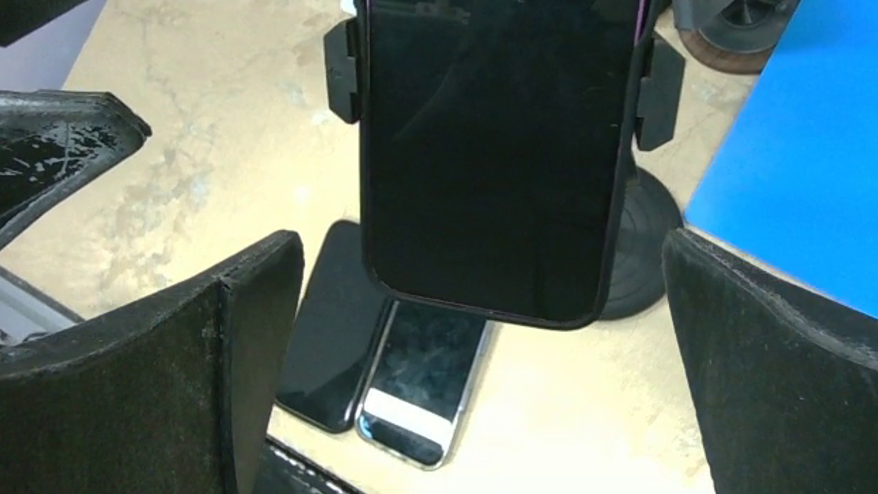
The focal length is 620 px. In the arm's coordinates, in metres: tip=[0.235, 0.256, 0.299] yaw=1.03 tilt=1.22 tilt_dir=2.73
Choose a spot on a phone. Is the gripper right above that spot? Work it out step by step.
Phone: pixel (434, 342)
Where the gripper would land: (512, 259)
Error right in the image ≈ -0.132 m
Error up in the image ≈ -0.011 m
Image right, in the arm's axes = (cos(yaw), sin(yaw)) = (cos(1.03), sin(1.03)) = (0.515, 0.857)
Image up, in the arm's axes = (-sin(yaw), cos(yaw)) = (-0.857, 0.515)
Move = error right * image right + error up * image up = -0.132 * (0.515, 0.857) + (-0.011) * (-0.857, 0.515) = (-0.059, -0.119) m
New position = tip + move = (0.235, 0.256) + (-0.059, -0.119) = (0.176, 0.137) m
Length of the move = sqrt((-0.059)^2 + (-0.119)^2) = 0.133 m
Lined up (within 0.02 m)? 0.133 >= 0.02, so no
